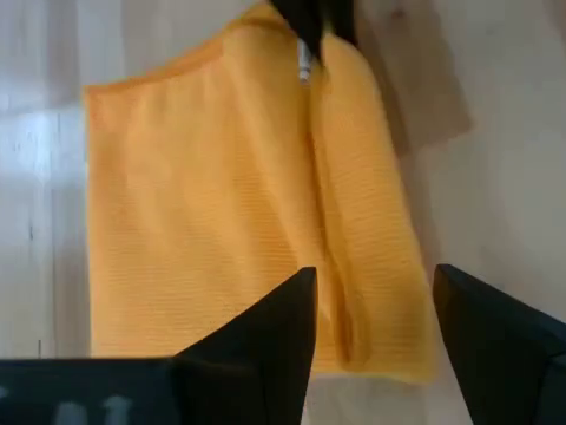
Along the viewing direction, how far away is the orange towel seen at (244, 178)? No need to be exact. It's roughly 0.17 m from the lens.
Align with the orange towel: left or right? Left, that's it.
